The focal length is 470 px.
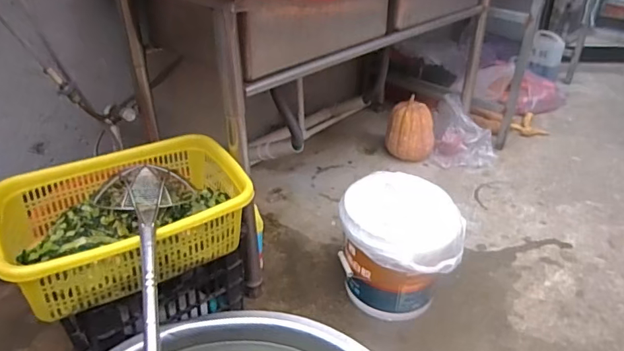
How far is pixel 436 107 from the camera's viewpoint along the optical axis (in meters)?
1.969

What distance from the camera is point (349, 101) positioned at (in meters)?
2.027

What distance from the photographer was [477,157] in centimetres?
167.3

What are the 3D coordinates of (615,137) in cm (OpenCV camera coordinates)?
(123.1, -15.9, 190.9)

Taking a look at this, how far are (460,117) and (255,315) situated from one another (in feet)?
3.671

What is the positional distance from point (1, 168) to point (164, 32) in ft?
1.708

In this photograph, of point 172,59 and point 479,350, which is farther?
point 172,59

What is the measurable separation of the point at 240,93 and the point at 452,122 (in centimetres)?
105.2

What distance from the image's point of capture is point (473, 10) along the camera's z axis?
61.26 inches

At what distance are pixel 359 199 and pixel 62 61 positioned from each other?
0.832 meters

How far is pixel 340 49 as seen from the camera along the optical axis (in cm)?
112.4

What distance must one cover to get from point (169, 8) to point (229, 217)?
0.610 m

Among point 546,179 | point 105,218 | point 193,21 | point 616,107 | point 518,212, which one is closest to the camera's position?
point 105,218

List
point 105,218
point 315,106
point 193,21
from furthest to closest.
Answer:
point 315,106 → point 193,21 → point 105,218

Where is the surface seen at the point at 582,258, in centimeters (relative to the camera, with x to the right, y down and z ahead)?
(74.2, 22.2, 132.2)

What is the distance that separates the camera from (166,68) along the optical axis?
4.056ft

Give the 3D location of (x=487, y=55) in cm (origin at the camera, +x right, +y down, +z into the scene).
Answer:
(85.1, -58.4, 223.6)

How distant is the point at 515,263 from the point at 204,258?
864mm

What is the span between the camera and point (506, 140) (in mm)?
1806

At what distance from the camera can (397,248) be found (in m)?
1.013

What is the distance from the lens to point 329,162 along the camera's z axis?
66.77 inches

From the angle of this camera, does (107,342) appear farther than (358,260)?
No

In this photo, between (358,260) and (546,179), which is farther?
(546,179)
